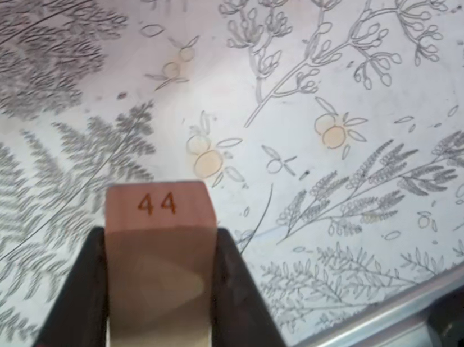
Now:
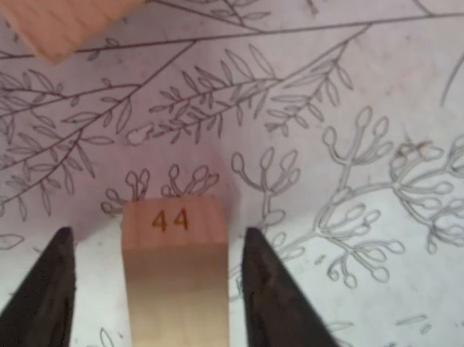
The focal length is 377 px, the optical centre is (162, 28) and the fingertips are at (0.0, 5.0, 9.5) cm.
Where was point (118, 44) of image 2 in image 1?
out of view
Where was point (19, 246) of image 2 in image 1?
[159, 35]
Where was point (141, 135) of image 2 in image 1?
out of view
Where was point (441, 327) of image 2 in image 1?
[421, 127]
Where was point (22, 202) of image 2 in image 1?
out of view
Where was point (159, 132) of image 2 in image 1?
out of view
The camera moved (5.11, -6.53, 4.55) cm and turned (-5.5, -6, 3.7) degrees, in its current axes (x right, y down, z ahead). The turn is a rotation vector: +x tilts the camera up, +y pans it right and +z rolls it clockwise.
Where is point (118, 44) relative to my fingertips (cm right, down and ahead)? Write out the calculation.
Same point in image 1: out of view, so can't triangulate
Estimated depth ≈ 8.3 cm
Right of the camera = (x − centre x) × depth / focal length = (118 − 162) × 8.3 / 377 = -1.0 cm
Down from the camera = (y − centre y) × depth / focal length = (44 − 28) × 8.3 / 377 = 0.4 cm
From the fingertips = (right, down, depth) − fingertips = (-1.0, 0.4, 8.3) − (0.0, 5.0, 9.5) = (-1.0, -4.6, -1.2) cm
Between the fingers? no
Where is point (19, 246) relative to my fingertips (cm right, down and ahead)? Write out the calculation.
Same point in image 1: (159, 35)
Lens distortion: small
With the camera's turn undone = (159, 35) rotated by (5.5, 6, -3.7) degrees = (198, -2)
Parallax in y = -2 − 246 = -248 px
Pixels from centre = -2 − 28 = -30 px
Depth = (focal length × move down − pixels from centre × move ahead) / parallax = (377 × (-6.53) − (-30) × 4.55) / (-248) = (-2461.81 − (-136.5)) / (-248) = -2325.31 / (-248) = 9.4 cm
Right of the camera ≈ -3.5 cm
Down from the camera ≈ 5.1 cm
From the fingertips = (right, down, depth) − fingertips = (-3.5, 5.1, 9.4) − (0.0, 5.0, 9.5) = (-3.5, 0.1, -0.1) cm
Between the fingers? maybe
